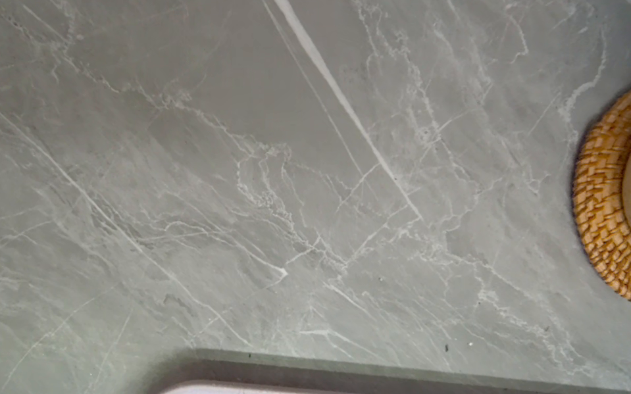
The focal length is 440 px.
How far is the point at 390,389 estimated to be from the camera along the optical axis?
21.5cm

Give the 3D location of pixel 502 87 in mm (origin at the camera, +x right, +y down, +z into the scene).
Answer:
(85, -45, 229)

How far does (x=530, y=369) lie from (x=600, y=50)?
0.147 m

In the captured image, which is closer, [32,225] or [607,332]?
[32,225]

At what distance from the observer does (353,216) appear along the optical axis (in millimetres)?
214

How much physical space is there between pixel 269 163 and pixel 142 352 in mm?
102

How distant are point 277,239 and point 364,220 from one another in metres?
0.042

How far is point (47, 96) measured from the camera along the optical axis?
189 mm

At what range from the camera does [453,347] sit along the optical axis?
0.727 ft

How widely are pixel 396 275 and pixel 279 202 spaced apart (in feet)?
0.215

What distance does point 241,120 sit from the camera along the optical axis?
205 mm

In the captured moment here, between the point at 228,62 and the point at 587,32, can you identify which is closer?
the point at 228,62

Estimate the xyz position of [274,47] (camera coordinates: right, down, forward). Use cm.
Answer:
(-2.0, -6.1, 20.9)

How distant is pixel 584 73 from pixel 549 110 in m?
0.023

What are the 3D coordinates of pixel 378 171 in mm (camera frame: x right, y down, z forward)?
(28, -10, 217)

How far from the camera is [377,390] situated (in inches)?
8.40

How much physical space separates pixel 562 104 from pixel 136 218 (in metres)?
0.207

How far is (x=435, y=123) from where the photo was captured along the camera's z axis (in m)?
0.223

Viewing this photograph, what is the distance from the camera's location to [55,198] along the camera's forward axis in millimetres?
188

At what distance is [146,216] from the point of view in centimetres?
19.5

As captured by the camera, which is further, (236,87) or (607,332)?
(607,332)
